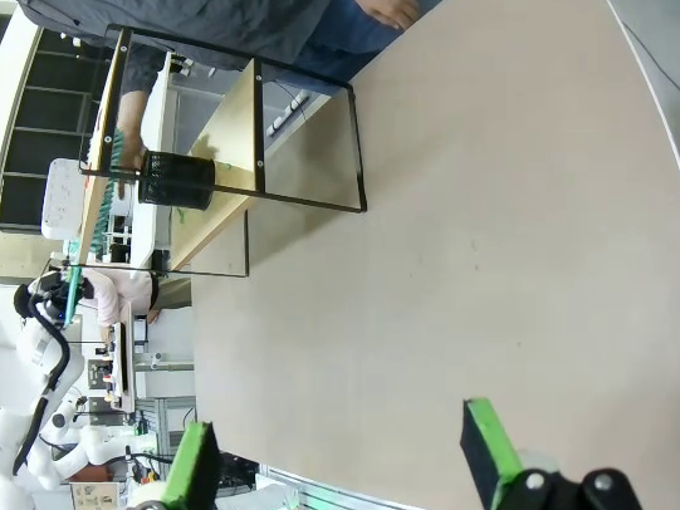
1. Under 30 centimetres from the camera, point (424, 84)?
Nope
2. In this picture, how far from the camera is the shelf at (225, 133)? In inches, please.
24.5 inches
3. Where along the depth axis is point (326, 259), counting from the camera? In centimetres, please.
68.2 centimetres
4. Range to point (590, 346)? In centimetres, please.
33.6 centimetres
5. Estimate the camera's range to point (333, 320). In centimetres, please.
65.2 centimetres
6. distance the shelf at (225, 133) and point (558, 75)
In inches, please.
17.5 inches
